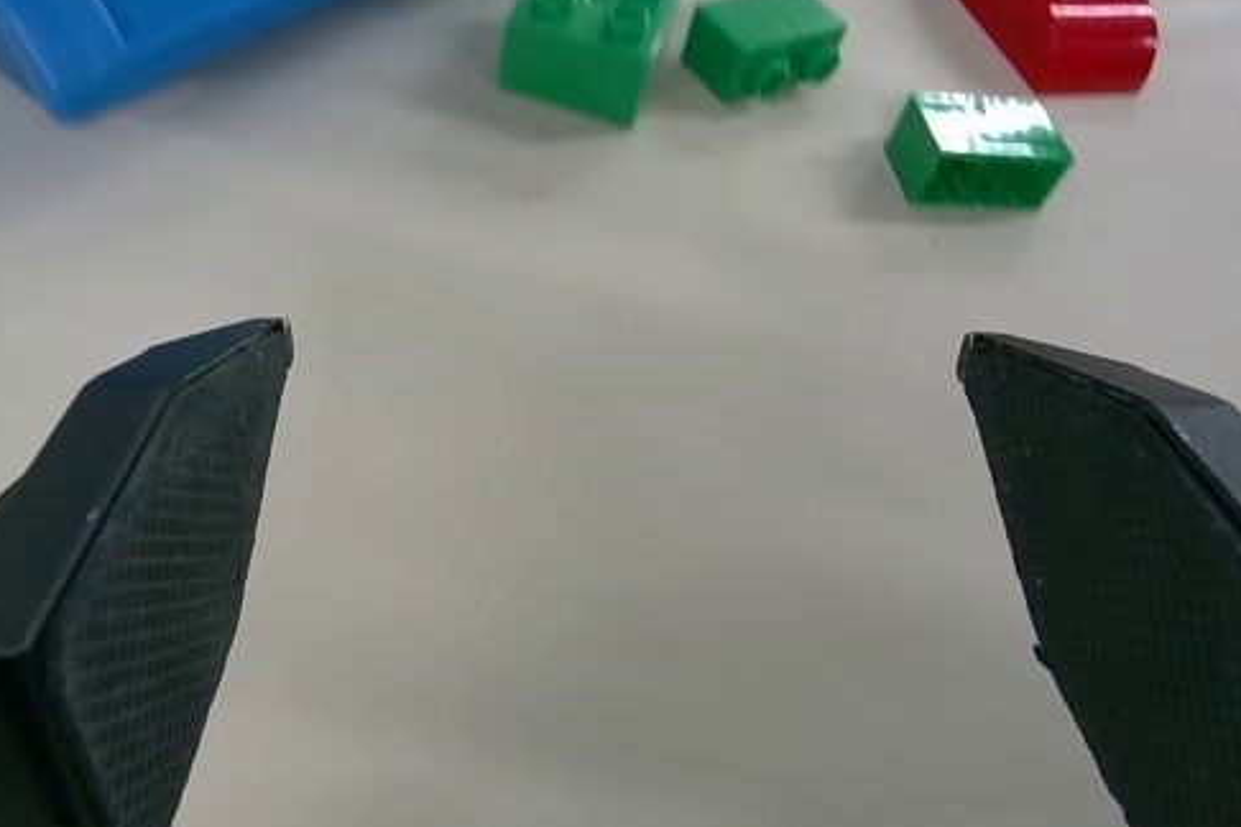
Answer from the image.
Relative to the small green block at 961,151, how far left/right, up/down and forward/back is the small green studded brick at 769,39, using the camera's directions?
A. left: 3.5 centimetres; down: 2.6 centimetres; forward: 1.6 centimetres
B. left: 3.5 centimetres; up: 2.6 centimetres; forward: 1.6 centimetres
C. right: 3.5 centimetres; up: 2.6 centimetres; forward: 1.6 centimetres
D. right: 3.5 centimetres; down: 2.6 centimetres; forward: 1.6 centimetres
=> B
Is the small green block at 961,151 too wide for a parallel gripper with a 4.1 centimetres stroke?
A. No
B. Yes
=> A
